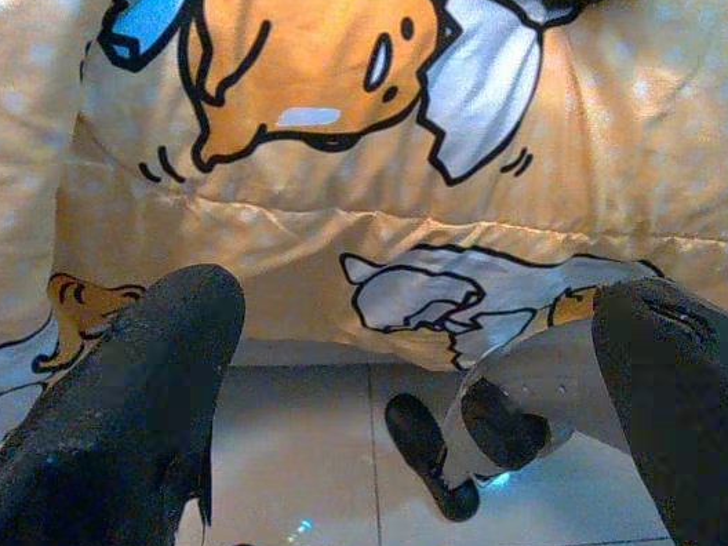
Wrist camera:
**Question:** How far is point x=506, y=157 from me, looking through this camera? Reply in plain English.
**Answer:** In camera coordinates, point x=506, y=157 has a depth of 37.4 centimetres.

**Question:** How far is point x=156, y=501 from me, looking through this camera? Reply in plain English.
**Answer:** In camera coordinates, point x=156, y=501 has a depth of 7.0 centimetres.

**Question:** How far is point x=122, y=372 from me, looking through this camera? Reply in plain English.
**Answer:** In camera coordinates, point x=122, y=372 has a depth of 6.7 centimetres.

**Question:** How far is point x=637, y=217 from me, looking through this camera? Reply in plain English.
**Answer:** In camera coordinates, point x=637, y=217 has a depth of 41.3 centimetres.

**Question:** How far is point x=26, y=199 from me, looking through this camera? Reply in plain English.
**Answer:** In camera coordinates, point x=26, y=199 has a depth of 28.5 centimetres.

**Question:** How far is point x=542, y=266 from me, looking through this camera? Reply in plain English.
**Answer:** In camera coordinates, point x=542, y=266 has a depth of 44.2 centimetres.

